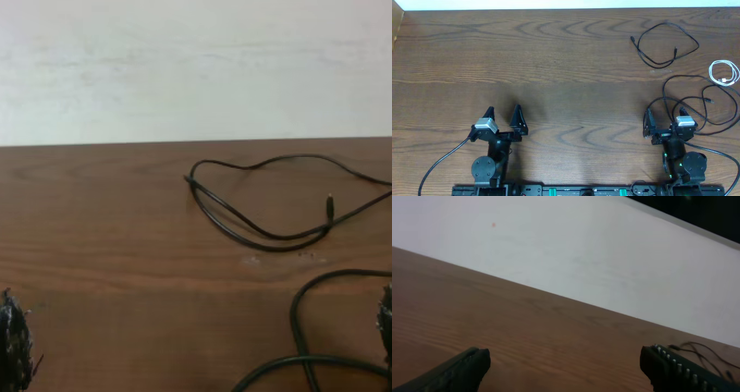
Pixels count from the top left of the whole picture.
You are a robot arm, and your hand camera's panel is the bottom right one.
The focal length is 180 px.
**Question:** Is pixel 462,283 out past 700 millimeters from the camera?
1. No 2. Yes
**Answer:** 1

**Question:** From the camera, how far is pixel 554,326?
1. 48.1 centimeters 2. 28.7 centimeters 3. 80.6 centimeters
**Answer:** 1

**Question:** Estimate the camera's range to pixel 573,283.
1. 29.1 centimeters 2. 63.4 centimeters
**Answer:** 2

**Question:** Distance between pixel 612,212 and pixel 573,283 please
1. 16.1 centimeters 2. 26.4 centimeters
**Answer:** 2

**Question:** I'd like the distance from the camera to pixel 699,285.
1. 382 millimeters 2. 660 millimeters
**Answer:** 2

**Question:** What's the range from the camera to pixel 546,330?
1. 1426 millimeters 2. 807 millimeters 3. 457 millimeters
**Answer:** 3

